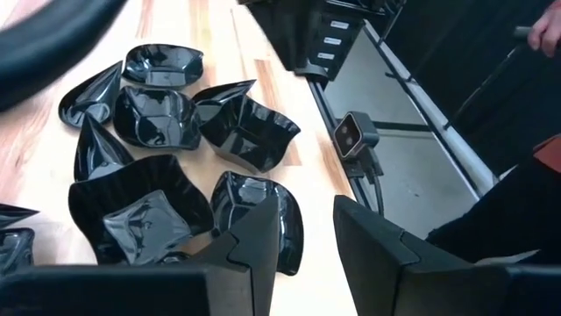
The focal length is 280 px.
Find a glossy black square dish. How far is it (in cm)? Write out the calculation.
Location: (162, 65)
Endpoints: (126, 61), (202, 70)
Apparent size = sqrt((202 - 126)**2 + (70 - 61)**2) = 77 px
Physical size ~ 8.8 cm
Depth = focal length * physical size / apparent size = 280 * 8.8 / 77 = 32.0 cm
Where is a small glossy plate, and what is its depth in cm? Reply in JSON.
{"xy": [90, 99], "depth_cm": 29.5}
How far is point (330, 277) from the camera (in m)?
0.258
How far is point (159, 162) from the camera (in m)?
0.253
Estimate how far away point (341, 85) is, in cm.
211.3
